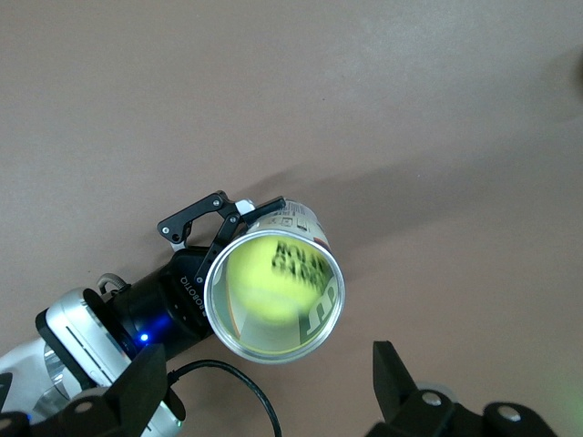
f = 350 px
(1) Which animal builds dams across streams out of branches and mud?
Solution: The beaver
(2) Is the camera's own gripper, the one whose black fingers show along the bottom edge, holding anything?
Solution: No, its black fingers are apart with nothing visible gripped between them.
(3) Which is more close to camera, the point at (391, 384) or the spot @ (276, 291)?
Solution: the point at (391, 384)
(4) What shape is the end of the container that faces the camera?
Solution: Round, like a circle
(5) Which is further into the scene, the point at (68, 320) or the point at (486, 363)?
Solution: the point at (486, 363)
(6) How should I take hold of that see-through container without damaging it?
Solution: Grip it gently around its sides so that the thin plastic doesn't get squashed.
